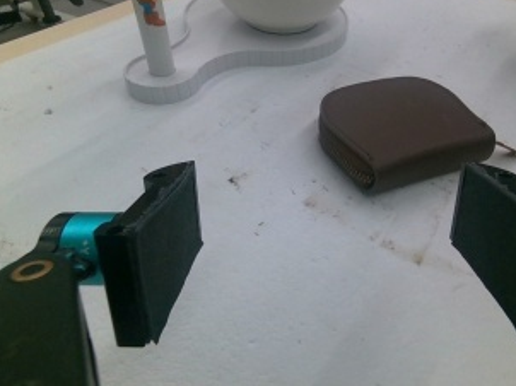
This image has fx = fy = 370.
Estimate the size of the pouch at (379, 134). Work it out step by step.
Physical size ~ 10.9 cm
Opposite edges: (323, 151), (468, 109)
Size in pixels = sqrt((468 - 323)**2 + (151 - 109)**2) = 151 px
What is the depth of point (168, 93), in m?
0.28
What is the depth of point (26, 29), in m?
1.56
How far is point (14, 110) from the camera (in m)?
0.27
